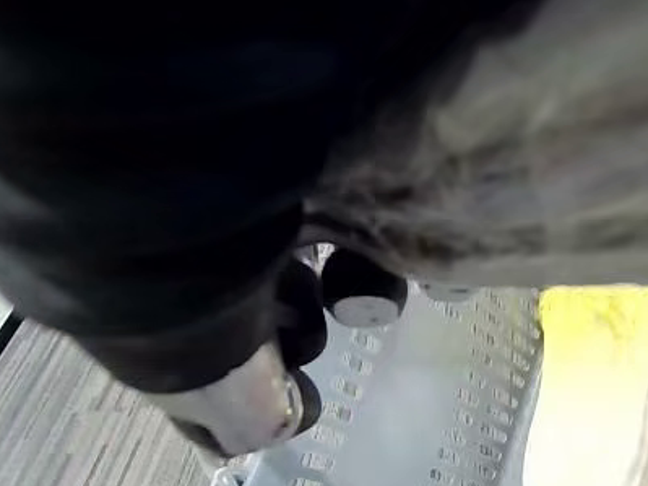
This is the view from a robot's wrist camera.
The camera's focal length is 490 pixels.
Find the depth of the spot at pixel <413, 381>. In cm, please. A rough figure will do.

It's roughly 24 cm from the lens.

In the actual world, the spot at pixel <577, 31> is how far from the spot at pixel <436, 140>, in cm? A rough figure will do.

Close to 2 cm.

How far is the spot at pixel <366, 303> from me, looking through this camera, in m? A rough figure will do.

It's 0.10 m away.

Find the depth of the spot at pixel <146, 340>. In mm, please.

It's 69 mm away.

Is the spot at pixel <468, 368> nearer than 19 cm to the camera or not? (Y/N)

N

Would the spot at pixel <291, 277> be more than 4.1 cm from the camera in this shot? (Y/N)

Y

